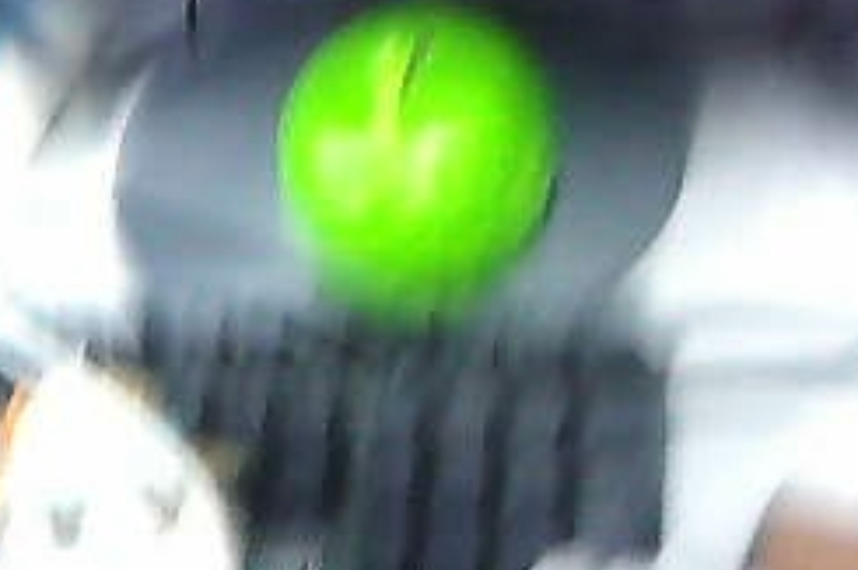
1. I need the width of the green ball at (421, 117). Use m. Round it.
0.08 m wide.
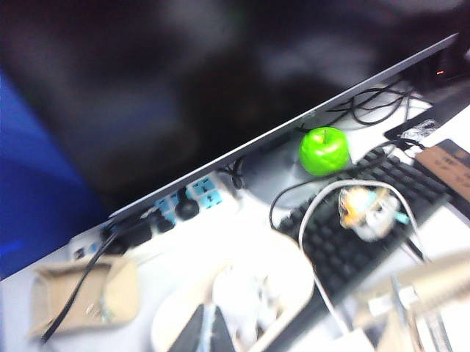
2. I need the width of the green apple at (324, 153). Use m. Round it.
0.08 m wide.
